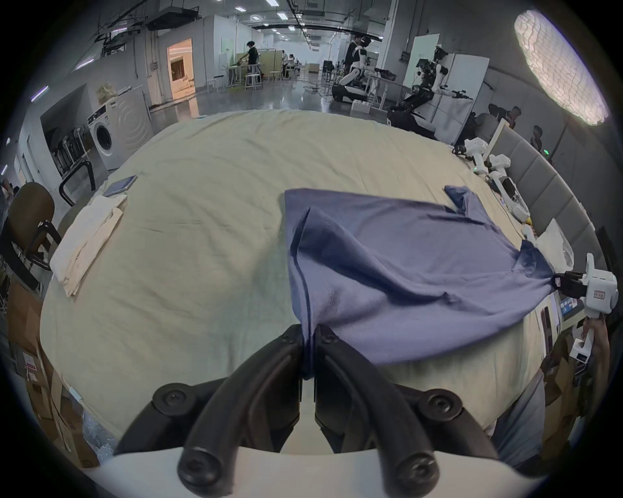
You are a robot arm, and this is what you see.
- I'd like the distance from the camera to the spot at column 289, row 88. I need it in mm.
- 3462 millimeters.
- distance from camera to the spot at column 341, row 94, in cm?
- Approximately 264.1 centimeters.
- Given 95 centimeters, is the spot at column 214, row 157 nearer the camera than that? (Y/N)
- Y
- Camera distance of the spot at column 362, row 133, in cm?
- Roughly 58.9 centimeters from the viewpoint.
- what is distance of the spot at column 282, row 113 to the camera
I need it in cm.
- About 65.6 centimeters.
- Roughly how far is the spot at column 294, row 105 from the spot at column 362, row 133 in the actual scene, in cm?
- About 287.0 centimeters, straight-line.
